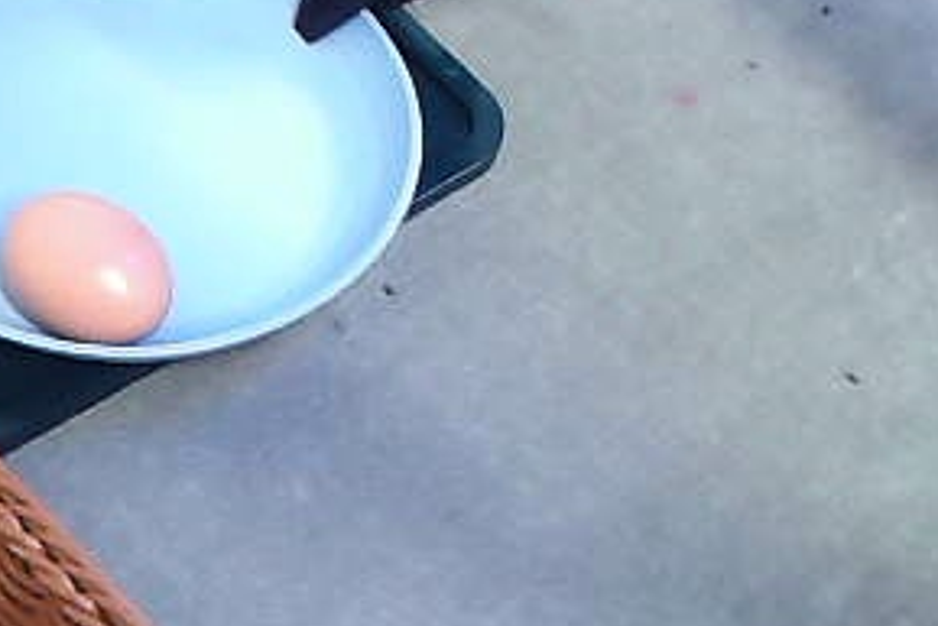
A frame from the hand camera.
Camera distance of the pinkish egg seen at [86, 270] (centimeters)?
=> Close to 45.1 centimeters.
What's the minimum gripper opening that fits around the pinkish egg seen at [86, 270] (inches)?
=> Roughly 2.0 inches.
